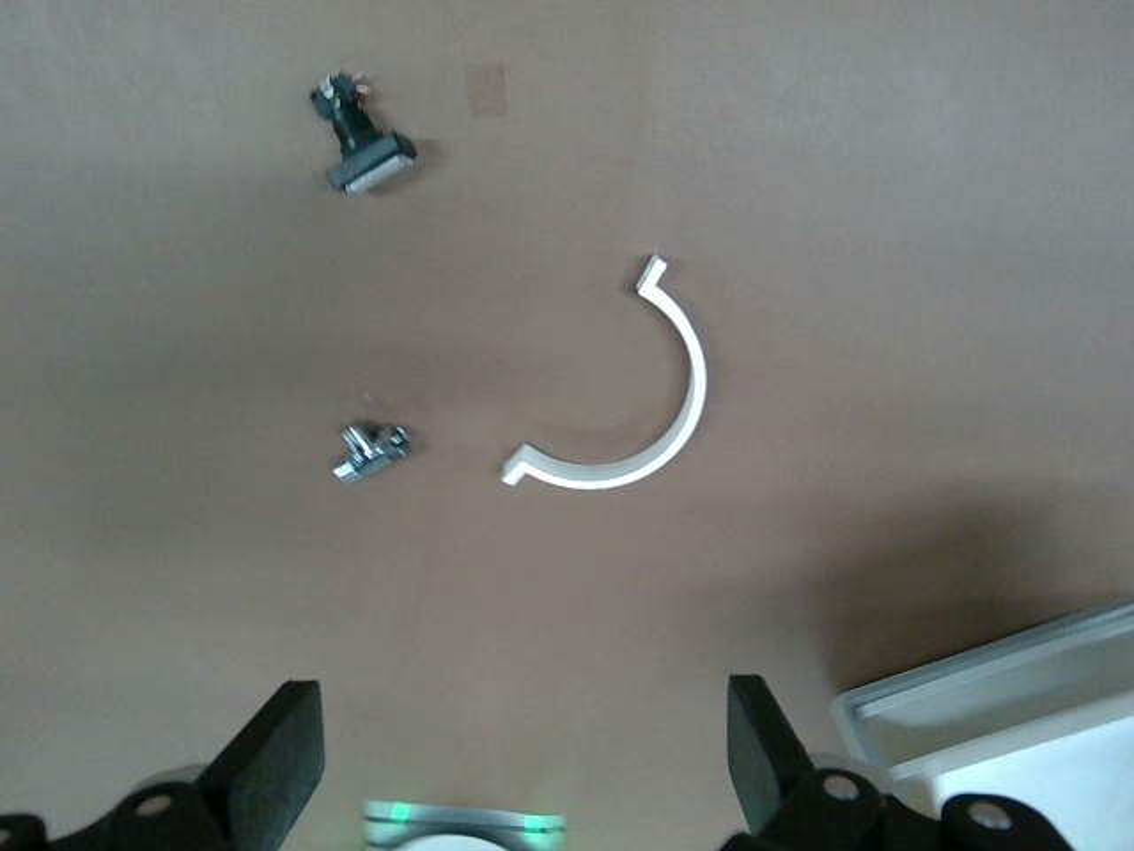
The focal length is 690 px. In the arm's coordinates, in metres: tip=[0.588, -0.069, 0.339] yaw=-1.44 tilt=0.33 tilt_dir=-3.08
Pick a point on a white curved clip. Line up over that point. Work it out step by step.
White curved clip: pixel (528, 461)
Where the gripper would land: (567, 320)
Error right in the image: about -0.030 m
Error up in the image: about -0.101 m
Image right, in the arm's axes = (cos(yaw), sin(yaw)) = (cos(-1.44), sin(-1.44)) = (0.130, -0.991)
Image up, in the arm's axes = (-sin(yaw), cos(yaw)) = (0.991, 0.130)
Move = error right * image right + error up * image up = -0.030 * (0.130, -0.991) + (-0.101) * (0.991, 0.130) = (-0.104, 0.017) m
Target = tip + move = (0.588, -0.069) + (-0.104, 0.017) = (0.484, -0.052) m
Length of the move = sqrt((-0.104)^2 + 0.017^2) = 0.105 m
Lined up to begin with (within 0.02 m)? 0.105 >= 0.02, so no
